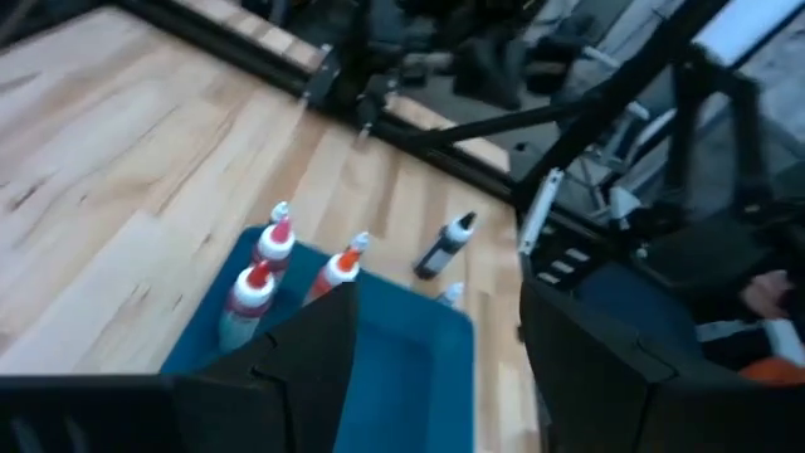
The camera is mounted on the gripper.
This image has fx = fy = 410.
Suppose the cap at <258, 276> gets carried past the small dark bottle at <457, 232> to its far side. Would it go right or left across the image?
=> right
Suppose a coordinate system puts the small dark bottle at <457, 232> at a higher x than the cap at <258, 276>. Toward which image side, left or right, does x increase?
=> right
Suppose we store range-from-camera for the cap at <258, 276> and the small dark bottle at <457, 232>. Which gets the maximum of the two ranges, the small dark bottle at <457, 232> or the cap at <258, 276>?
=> the small dark bottle
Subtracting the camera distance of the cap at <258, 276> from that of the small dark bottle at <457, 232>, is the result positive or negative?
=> positive
